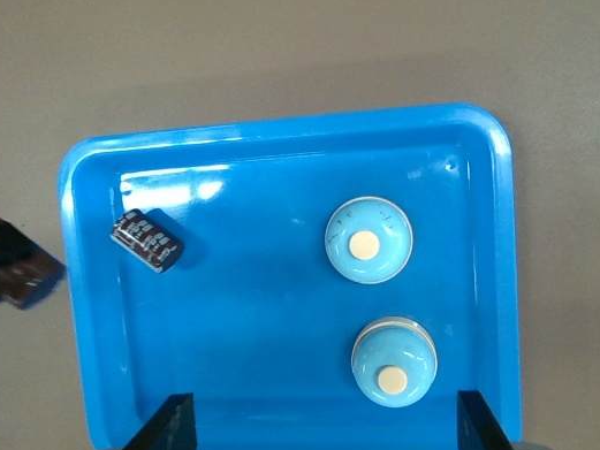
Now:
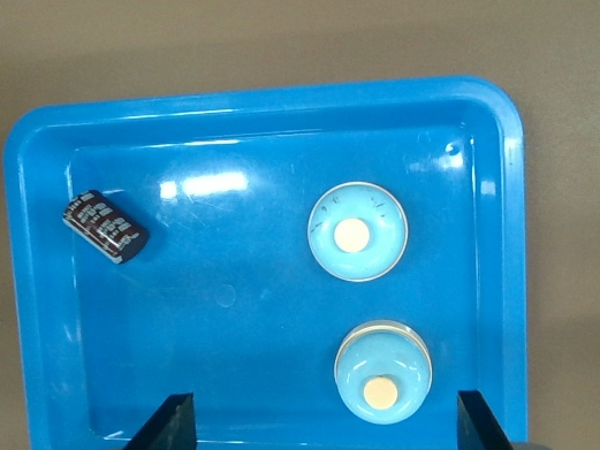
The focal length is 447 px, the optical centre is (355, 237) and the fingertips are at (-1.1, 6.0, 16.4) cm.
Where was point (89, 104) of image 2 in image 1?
[129, 134]
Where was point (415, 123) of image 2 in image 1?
[417, 143]
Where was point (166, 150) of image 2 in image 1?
[198, 171]
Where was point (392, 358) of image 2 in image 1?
[401, 350]
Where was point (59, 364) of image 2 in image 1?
[108, 358]
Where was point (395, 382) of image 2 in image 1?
[405, 371]
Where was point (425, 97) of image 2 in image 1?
[425, 122]
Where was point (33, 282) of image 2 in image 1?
[87, 289]
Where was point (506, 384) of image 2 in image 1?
[501, 373]
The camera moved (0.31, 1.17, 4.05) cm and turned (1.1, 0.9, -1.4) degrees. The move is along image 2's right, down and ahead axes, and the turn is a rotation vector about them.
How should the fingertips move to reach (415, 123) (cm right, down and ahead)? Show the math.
Same point in image 1: (417, 143)
Lens distortion: small
Corrected for the turn = (417, 143) rotated by (-1.1, -0.9, 1.4) degrees = (412, 154)
Shift in y = 154 − 123 = 31 px
Pixels from centre = 154 − 237 = -83 px
Depth = (focal length × move down − pixels from centre × move ahead) / shift = (447 × 1.17 − (-83) × 4.05) / 31 = (522.99 − (-336.15)) / 31 = 859.14 / 31 = 27.7 cm
Right of the camera = (x − centre x) × depth / focal length = (415 − 355) × 27.7 / 447 = 3.7 cm
Down from the camera = (y − centre y) × depth / focal length = (123 − 237) × 27.7 / 447 = -7.1 cm
From the fingertips = (right, down, depth) − fingertips = (3.7, -7.1, 27.7) − (-1.1, 6.0, 16.4) = (4.8, -13.1, 11.3) cm
Would the fingertips close on that exact spot? no
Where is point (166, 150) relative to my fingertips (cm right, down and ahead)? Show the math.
Same point in image 1: (198, 171)
Lens distortion: small
Corrected for the turn = (198, 171) rotated by (-1.1, -0.9, 1.4) degrees = (192, 175)
Shift in x = 192 − 166 = 26 px
Pixels from centre = 192 − 355 = -163 px
Depth = (focal length × move right − pixels from centre × move ahead) / shift = (447 × 0.31 − (-163) × 4.05) / 26 = (138.57 − (-660.15)) / 26 = 798.72 / 26 = 30.7 cm
Right of the camera ≈ -13.1 cm
Down from the camera ≈ -6.1 cm
From the fingertips = (right, down, depth) − fingertips = (-13.1, -6.1, 30.7) − (-1.1, 6.0, 16.4) = (-12.0, -12.1, 14.3) cm
Would the fingertips close on that exact spot? no
